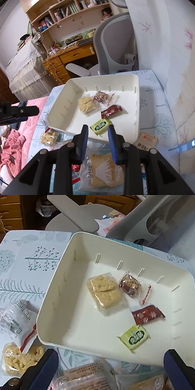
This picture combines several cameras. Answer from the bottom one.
Which is at a greater distance from the camera, the crumpled white wrapper @ <11, 318> or the white tray @ <71, 316>? Answer in a sentence.
=> Of the crumpled white wrapper @ <11, 318> and the white tray @ <71, 316>, the one with the larger depth is the white tray.
Checking: how far is the dark red packet @ <147, 314> from my camera right now (m)? Answer in a sentence.
=> The estimated depth of the dark red packet @ <147, 314> from the camera is 0.354 m.
Please report the distance between the lens and the dark nut snack @ <129, 285>. Answer in m. Answer in a sentence.
=> Along the camera's viewing axis, the dark nut snack @ <129, 285> is 0.359 m out.
How wide does the dark nut snack @ <129, 285> measure (m)? Tell me briefly.
=> The dark nut snack @ <129, 285> is approximately 0.060 m in width.
Which is the closer of the two, the pale rice cake pack @ <104, 292> or the puffed snack bag @ <18, 361>? Answer in a sentence.
=> Of the pale rice cake pack @ <104, 292> and the puffed snack bag @ <18, 361>, the shallower in depth is the puffed snack bag.
Estimate the camera's range to the green packet @ <133, 336>. Answer in m. Answer in a sentence.
=> Measured from the camera, the green packet @ <133, 336> is 0.327 m away.
